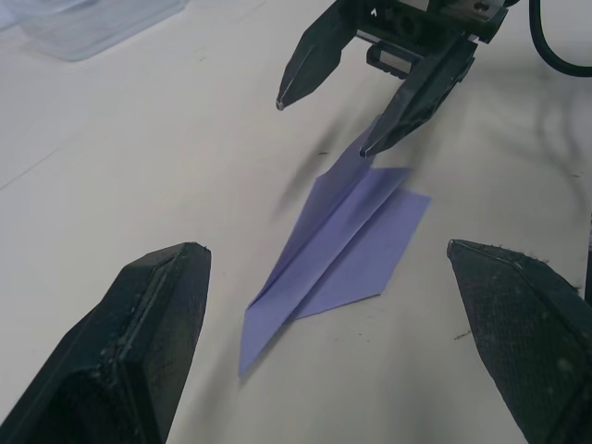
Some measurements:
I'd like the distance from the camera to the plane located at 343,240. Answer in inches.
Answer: 7.9 in.
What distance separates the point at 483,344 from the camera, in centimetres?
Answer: 8.5 cm.
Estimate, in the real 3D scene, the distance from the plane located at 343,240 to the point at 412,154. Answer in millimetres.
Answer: 84 mm.
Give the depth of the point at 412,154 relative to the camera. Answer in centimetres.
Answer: 23.9 cm.
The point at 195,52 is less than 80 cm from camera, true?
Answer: Yes.
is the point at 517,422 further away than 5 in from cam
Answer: No.
